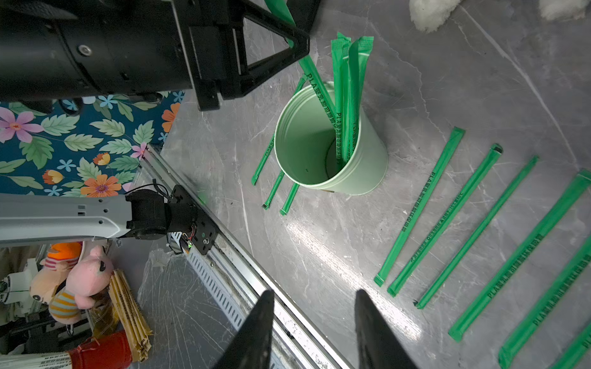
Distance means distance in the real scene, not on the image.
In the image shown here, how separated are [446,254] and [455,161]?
117 millimetres

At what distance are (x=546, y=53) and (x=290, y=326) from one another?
521 millimetres

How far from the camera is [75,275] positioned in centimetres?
66.0

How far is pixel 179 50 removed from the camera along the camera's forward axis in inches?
5.56

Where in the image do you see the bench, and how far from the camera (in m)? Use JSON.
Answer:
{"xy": [487, 77], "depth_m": 0.269}

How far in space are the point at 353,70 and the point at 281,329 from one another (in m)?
0.41

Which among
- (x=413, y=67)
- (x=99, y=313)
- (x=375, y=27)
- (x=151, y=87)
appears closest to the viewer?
(x=151, y=87)

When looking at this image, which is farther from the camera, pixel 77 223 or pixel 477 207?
pixel 77 223

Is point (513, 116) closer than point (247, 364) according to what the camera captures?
No

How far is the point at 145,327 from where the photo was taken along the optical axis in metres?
0.60

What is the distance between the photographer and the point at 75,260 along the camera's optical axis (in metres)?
0.74

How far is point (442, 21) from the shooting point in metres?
0.29

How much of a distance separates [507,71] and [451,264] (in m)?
0.24

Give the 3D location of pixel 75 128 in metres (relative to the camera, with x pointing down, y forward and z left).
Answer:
(-0.133, 0.580, 0.563)

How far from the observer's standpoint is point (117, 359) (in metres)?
0.58

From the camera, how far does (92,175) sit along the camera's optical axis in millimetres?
659

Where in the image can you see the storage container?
[366, 166]

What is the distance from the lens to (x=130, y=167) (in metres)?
0.72

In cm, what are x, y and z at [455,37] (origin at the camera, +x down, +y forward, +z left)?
(-19.9, 29.3, -23.2)
